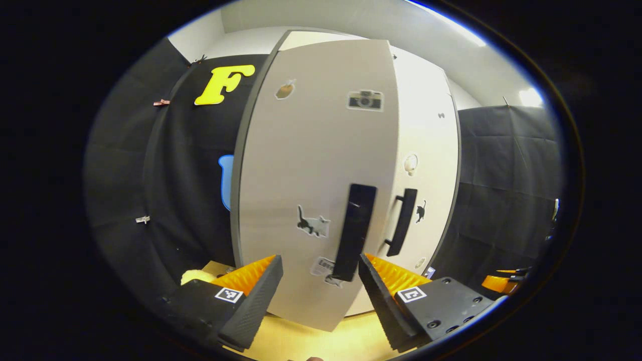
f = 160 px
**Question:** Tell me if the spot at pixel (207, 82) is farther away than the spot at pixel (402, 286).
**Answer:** Yes

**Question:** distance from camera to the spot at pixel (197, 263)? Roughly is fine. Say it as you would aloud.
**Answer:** Sixty centimetres

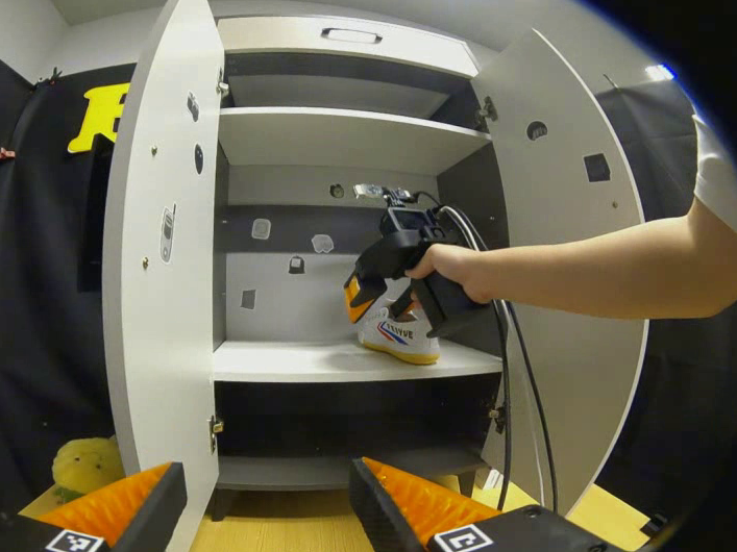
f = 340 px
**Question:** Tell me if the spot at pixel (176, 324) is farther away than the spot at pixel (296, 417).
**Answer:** No

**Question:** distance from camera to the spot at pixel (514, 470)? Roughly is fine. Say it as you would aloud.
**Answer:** Forty-one centimetres

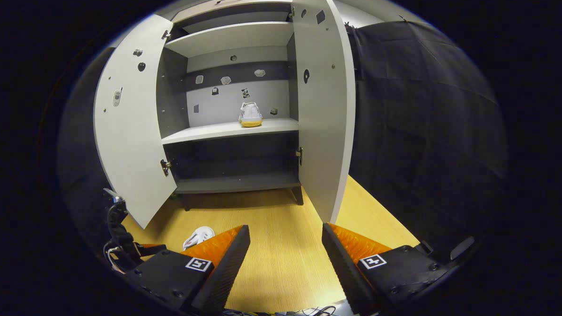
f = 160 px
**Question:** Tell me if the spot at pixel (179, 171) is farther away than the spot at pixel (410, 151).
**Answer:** No

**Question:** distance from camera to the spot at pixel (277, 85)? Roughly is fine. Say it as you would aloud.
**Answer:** Sixty-two centimetres

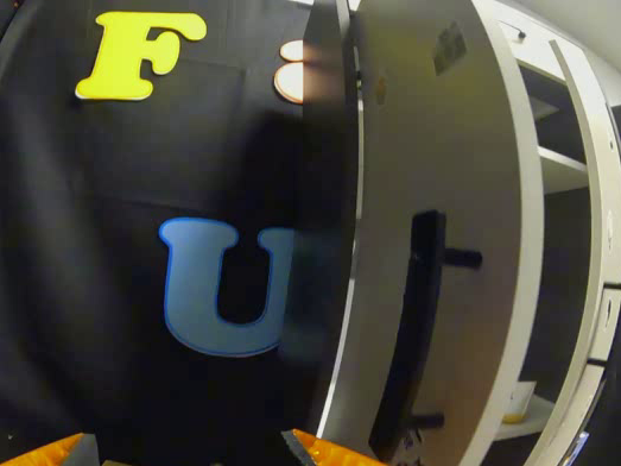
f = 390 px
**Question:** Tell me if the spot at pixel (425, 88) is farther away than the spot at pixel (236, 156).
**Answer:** No

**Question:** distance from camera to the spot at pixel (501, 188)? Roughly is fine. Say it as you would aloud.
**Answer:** Eighteen centimetres

